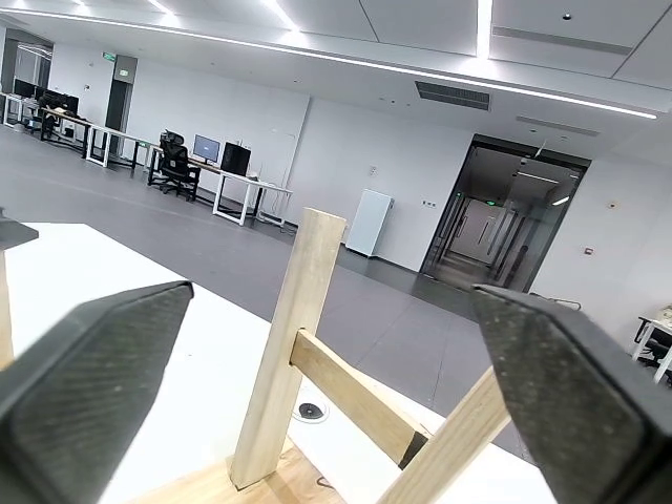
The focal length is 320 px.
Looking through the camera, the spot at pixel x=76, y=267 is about 0.53 m away.
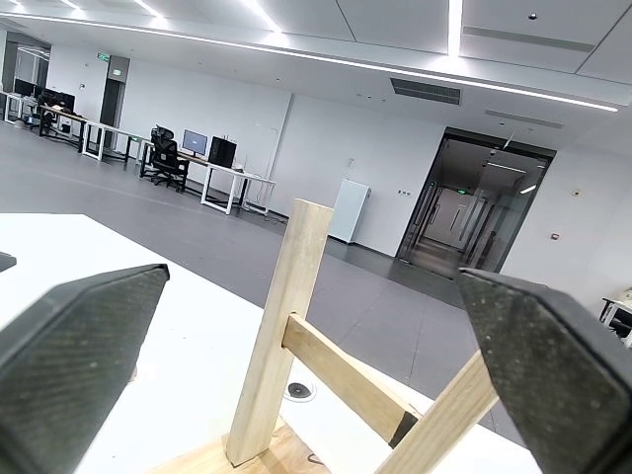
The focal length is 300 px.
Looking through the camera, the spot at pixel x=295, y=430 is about 0.31 m away.
